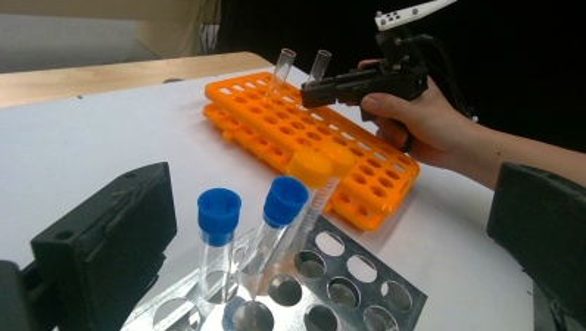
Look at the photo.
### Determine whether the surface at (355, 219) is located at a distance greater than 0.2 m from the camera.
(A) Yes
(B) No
(A) Yes

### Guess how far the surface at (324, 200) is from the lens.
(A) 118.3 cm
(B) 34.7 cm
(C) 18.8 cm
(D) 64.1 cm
(C) 18.8 cm

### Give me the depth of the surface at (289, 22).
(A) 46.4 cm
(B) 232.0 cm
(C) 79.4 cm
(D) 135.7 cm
(D) 135.7 cm

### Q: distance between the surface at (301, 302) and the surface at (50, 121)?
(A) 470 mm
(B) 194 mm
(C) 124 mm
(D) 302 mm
(D) 302 mm

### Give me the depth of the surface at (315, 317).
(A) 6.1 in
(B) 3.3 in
(A) 6.1 in

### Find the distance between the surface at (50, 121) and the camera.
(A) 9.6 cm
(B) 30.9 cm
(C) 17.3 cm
(B) 30.9 cm

